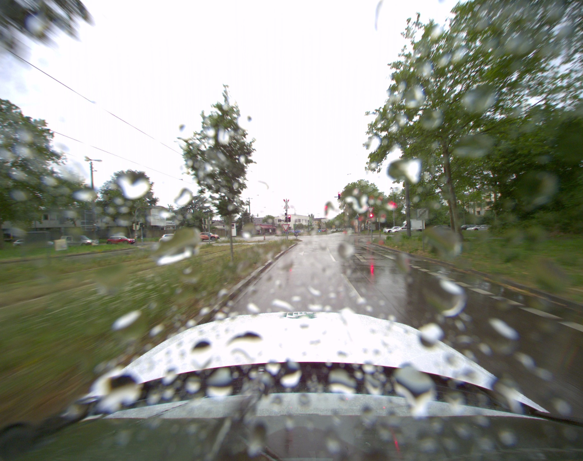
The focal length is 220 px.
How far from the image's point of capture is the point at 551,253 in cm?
741

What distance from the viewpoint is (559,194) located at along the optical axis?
14.8 metres

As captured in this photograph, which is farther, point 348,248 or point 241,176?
point 348,248

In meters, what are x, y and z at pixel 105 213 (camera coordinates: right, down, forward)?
(-41.81, -3.52, 48.06)

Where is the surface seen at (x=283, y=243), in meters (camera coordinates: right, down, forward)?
(-1.08, 1.24, 19.35)

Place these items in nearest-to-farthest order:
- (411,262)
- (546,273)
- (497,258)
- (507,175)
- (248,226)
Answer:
(546,273) < (497,258) < (411,262) < (507,175) < (248,226)

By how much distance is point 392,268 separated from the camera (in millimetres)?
8366

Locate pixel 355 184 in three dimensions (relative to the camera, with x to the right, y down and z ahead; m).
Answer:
(17.81, -13.25, 65.32)

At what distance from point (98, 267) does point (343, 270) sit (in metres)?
11.1

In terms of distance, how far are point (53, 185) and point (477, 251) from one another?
4391cm

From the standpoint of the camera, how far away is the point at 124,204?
160 ft

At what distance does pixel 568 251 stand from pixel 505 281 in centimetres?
413

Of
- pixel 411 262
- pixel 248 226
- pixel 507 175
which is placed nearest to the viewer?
pixel 411 262

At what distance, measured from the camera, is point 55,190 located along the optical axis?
89.1 feet

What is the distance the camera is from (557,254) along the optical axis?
292 inches

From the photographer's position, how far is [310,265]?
31.3 ft

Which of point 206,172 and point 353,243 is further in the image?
point 353,243

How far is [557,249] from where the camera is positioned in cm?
790

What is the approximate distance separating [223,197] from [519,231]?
846 inches

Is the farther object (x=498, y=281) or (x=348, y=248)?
(x=348, y=248)

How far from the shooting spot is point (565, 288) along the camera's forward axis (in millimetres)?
4827

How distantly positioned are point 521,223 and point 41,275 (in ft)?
95.9

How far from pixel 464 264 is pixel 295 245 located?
14.4 meters
